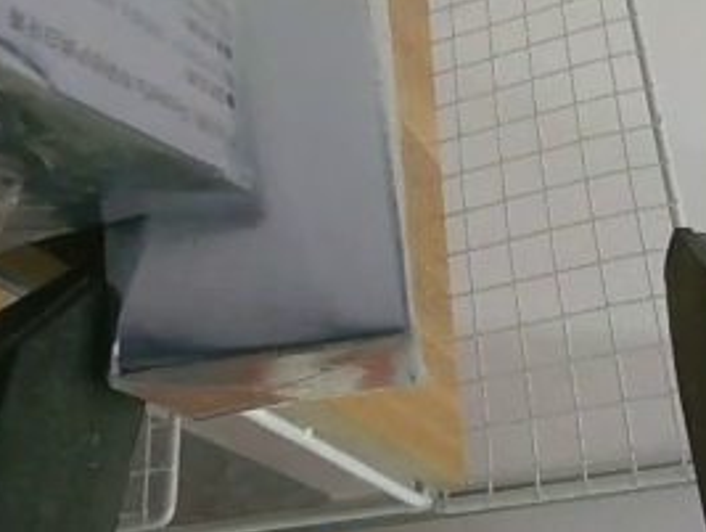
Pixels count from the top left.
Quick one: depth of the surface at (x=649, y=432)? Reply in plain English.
968 mm.
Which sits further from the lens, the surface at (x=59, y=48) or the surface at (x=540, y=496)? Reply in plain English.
It's the surface at (x=540, y=496).
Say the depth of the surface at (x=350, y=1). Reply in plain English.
About 119 mm from the camera.
